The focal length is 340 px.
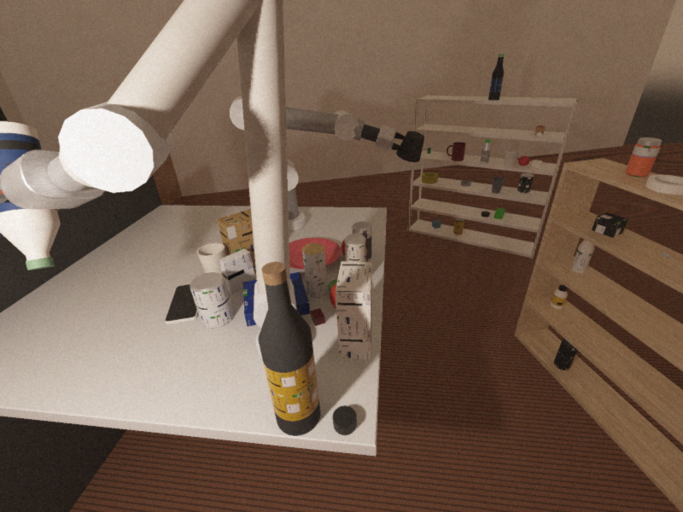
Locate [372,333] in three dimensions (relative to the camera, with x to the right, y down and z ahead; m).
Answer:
(0.068, 0.169, 0.754)

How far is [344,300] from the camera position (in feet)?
2.03

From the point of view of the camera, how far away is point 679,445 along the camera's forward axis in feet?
3.87

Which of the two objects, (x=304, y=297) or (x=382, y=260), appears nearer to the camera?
(x=304, y=297)

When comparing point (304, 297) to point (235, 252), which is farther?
point (235, 252)

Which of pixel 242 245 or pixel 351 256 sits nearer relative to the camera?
pixel 351 256

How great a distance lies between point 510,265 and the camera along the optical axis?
85.56 inches

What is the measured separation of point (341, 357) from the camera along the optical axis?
0.69 metres

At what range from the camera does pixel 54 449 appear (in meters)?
1.03

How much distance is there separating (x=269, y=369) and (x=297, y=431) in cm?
13.9

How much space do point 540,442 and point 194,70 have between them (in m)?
1.47

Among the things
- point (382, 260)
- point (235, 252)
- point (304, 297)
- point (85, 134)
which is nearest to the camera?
point (85, 134)

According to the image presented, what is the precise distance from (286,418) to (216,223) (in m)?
0.92

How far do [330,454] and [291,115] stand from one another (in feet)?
3.76

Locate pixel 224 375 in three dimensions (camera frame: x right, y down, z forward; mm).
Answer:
(-227, 234, 671)

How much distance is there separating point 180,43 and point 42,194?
0.24m

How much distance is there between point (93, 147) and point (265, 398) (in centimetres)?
47.8

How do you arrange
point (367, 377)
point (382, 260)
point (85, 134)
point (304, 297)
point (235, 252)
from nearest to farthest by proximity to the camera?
point (85, 134) < point (367, 377) < point (304, 297) < point (235, 252) < point (382, 260)

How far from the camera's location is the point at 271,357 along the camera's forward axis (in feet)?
1.55

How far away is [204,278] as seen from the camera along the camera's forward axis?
77.0 centimetres

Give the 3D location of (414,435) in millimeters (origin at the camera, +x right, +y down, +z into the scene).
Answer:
(265, 653, 1249)

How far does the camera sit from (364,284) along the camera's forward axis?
62.6cm

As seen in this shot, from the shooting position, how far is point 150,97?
1.143ft
